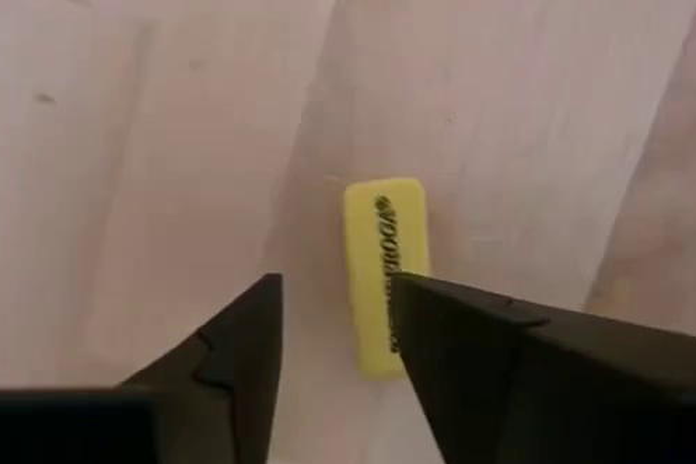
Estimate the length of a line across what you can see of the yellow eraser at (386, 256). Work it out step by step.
Real span ≈ 5.1 cm
Edges: (383, 180), (393, 375)
Apparent span = √((393 - 383)² + (375 - 180)²) = 195 px
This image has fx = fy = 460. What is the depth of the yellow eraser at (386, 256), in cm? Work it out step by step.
Distance from the camera = focal length × real span / apparent span = 460 × 5.1 / 195 = 12.0 cm
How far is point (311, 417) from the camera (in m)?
0.132
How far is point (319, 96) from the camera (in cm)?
12.2
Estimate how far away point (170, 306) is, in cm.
12.9
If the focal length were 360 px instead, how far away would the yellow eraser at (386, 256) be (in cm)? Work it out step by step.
Distance from the camera = focal length × real span / apparent span = 360 × 5.1 / 195 = 9.4 cm
